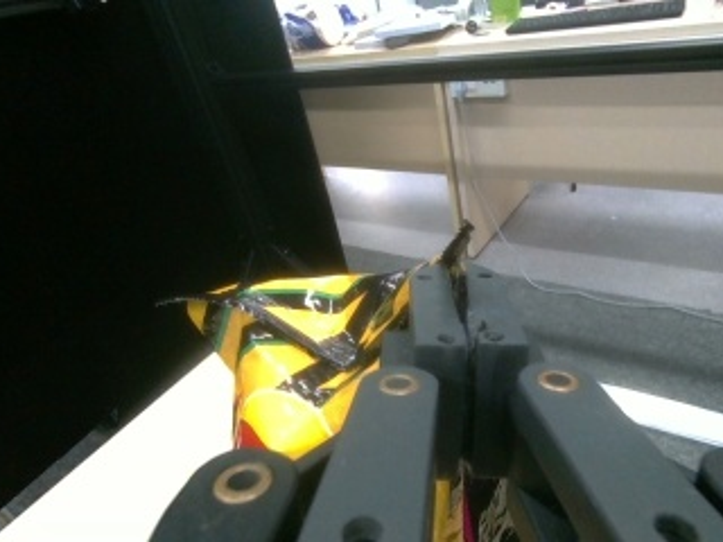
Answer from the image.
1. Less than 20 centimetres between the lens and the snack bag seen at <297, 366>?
yes
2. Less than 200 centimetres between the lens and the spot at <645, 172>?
yes
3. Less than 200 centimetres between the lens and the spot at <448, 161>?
yes
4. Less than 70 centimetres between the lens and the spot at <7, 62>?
no
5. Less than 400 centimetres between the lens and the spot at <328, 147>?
yes
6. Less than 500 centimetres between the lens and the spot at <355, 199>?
yes
